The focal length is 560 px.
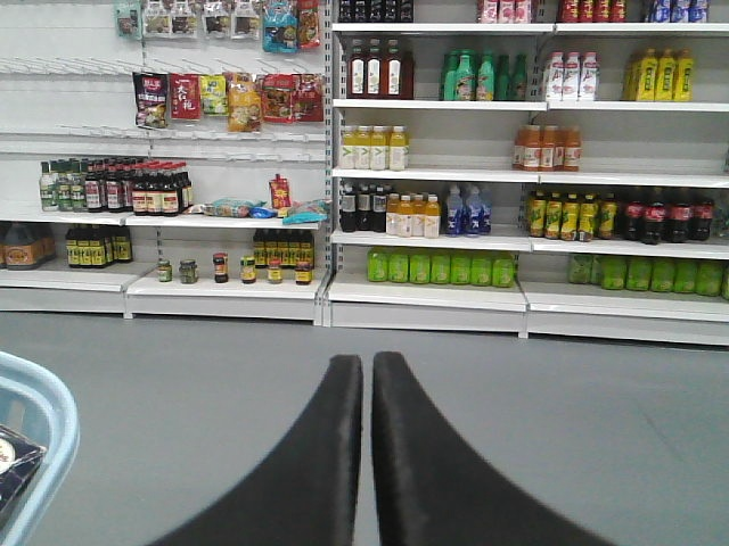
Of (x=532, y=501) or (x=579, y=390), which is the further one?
(x=579, y=390)

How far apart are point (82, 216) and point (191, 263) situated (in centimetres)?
53.8

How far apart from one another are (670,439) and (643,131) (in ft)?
4.518

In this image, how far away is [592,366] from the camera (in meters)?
2.213

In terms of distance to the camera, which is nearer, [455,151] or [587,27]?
[587,27]

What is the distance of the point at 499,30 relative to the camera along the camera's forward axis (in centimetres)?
224.8

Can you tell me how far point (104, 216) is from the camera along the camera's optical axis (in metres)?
2.590

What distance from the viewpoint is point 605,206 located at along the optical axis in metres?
2.434

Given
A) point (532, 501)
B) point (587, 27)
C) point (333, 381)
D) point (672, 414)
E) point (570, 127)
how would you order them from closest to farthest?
point (532, 501) < point (333, 381) < point (672, 414) < point (587, 27) < point (570, 127)

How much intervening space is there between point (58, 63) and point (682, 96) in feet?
9.129

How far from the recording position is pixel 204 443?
171.0 centimetres

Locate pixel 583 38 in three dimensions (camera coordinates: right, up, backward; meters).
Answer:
(0.945, 0.920, -2.404)

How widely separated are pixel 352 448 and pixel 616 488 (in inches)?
67.83

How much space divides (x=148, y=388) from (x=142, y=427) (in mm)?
244

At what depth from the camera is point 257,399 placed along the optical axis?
6.390 ft

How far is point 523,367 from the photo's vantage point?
86.45 inches

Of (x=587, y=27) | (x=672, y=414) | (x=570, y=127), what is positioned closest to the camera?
(x=672, y=414)

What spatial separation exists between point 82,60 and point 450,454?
308.9 cm

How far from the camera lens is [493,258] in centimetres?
256.0

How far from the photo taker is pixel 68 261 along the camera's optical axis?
2.803m

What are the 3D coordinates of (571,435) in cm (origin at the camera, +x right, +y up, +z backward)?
(65.8, -56.5, -177.3)

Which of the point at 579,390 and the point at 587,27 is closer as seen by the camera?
the point at 579,390

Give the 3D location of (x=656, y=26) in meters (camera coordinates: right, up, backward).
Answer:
(1.140, 0.881, -2.185)
